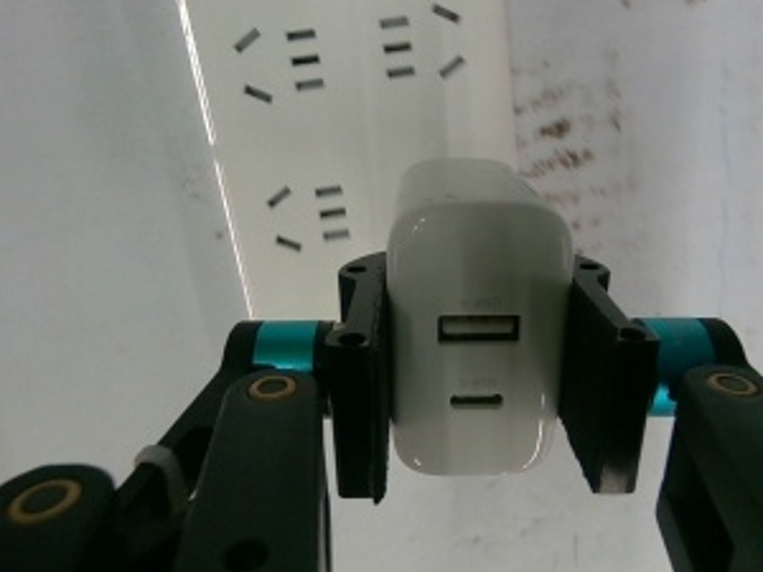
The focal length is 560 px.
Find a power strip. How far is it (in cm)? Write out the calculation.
Position in the image: (357, 85)
Endpoints: (217, 159), (511, 138)
Size in the image = sqrt((511 - 217)^2 + (159 - 138)^2) = 295 px
Actual size ≈ 8.4 cm
Depth = focal length * actual size / size in the image = 560 * 8.4 / 295 = 15.9 cm
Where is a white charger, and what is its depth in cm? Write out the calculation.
Position in the image: (479, 242)
Endpoints: (392, 316), (565, 316)
Size in the image = 565 - 392 = 173 px
Actual size ≈ 3.0 cm
Depth = focal length * actual size / size in the image = 560 * 3.0 / 173 = 9.7 cm
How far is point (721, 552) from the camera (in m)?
0.07
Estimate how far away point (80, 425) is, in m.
0.20
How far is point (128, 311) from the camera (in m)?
0.19
